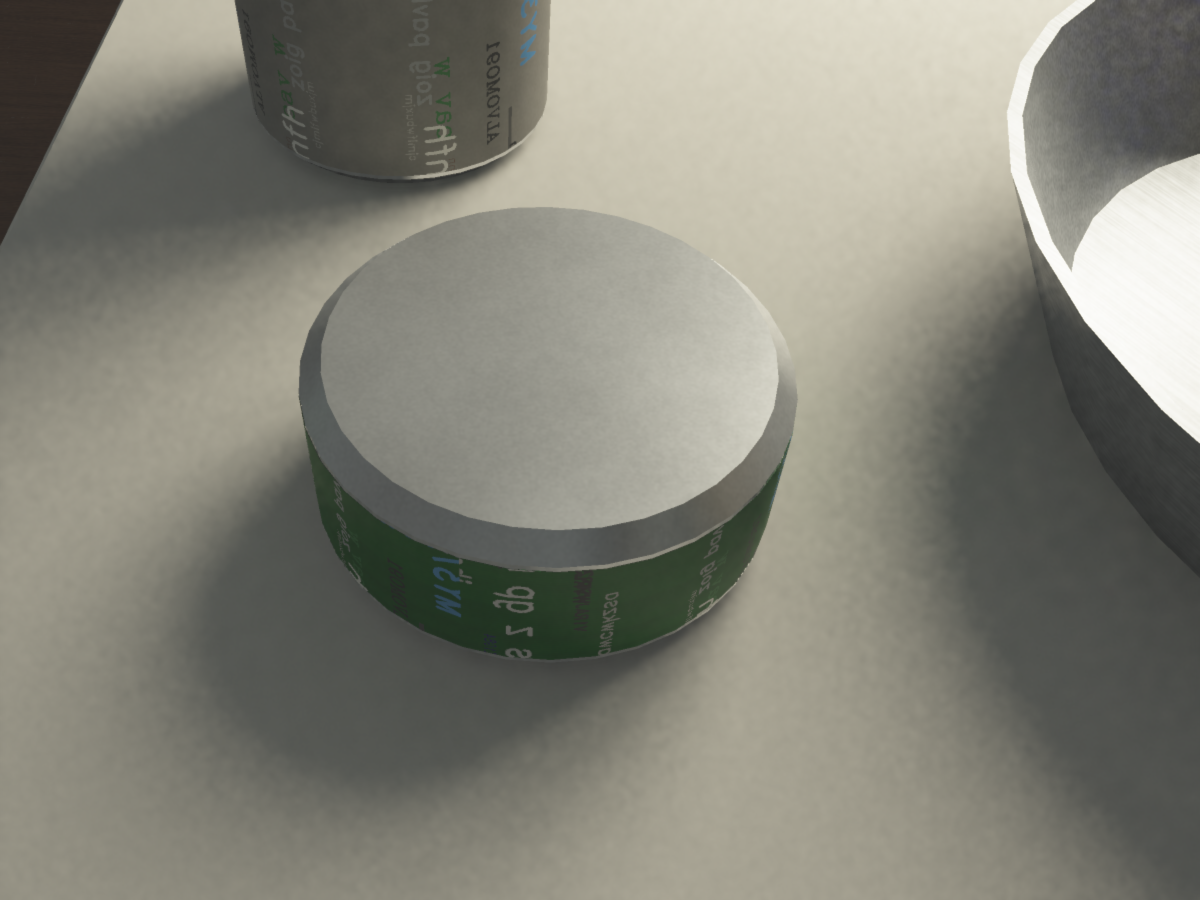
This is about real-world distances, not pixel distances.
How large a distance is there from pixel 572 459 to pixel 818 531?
61 millimetres

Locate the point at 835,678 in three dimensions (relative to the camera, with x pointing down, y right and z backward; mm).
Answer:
(39, 40, -202)

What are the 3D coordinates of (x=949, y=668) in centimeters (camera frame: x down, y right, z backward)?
(3.8, 6.1, -20.5)

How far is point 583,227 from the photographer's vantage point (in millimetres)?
222

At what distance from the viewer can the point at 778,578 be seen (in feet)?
0.70

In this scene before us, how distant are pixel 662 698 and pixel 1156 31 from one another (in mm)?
213

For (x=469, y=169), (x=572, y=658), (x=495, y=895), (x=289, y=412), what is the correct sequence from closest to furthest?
(x=495, y=895) → (x=572, y=658) → (x=289, y=412) → (x=469, y=169)

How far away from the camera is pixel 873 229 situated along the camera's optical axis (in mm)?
284

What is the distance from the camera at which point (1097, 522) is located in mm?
229

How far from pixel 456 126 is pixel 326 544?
110 millimetres

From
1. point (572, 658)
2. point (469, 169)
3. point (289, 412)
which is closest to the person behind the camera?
point (572, 658)

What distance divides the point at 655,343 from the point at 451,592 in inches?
2.17

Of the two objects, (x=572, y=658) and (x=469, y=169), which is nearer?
(x=572, y=658)

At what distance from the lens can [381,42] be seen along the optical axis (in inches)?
9.89

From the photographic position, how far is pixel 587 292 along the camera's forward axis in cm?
21.0

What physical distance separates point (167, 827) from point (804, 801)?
9.8 centimetres

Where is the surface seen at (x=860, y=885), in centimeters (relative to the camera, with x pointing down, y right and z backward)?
(6.6, 3.9, -17.9)

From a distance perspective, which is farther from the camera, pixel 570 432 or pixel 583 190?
pixel 583 190

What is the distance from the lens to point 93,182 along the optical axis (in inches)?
10.86

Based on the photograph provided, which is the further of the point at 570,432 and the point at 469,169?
the point at 469,169

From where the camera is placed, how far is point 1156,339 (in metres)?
0.26

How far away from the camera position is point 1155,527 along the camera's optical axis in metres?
0.23

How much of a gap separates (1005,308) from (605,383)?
119 mm
